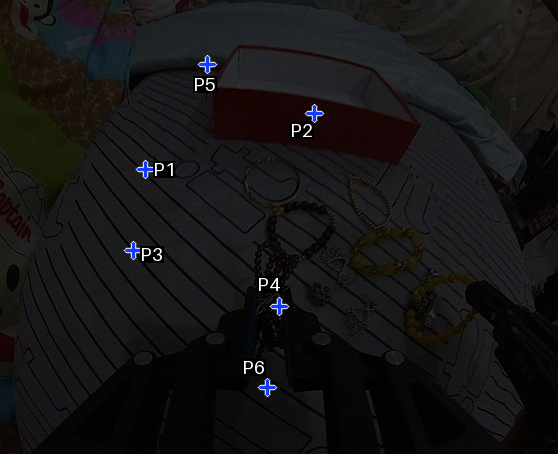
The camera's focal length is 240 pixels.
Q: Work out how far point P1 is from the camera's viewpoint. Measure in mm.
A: About 209 mm
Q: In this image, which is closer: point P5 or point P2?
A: Point P2
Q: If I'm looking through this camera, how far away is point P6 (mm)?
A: About 133 mm
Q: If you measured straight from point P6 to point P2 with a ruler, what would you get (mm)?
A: About 241 mm
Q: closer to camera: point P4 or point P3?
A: Point P4
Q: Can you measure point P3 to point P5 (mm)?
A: About 349 mm
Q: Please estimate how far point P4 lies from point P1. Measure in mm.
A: About 192 mm
